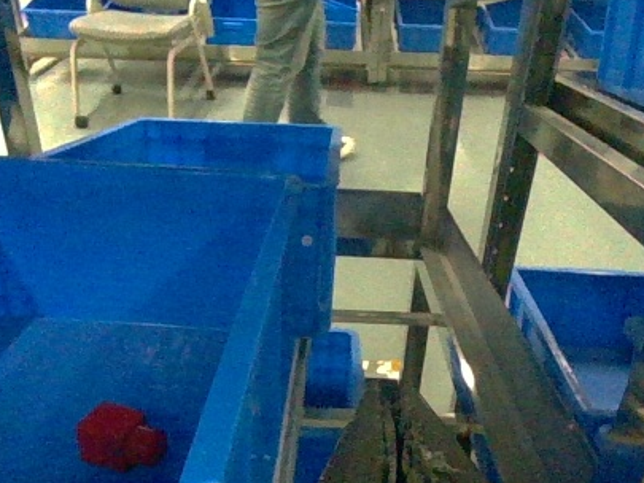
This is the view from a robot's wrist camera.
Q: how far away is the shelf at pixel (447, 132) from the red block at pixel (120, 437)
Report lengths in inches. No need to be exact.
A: 27 inches
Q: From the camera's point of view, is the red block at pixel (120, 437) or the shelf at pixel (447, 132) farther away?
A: the shelf
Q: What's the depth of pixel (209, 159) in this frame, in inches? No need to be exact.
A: 40 inches
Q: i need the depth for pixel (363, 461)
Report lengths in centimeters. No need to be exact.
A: 8 centimeters
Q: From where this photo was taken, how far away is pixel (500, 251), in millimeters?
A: 1006 millimeters
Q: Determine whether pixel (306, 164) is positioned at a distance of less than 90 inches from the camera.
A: yes
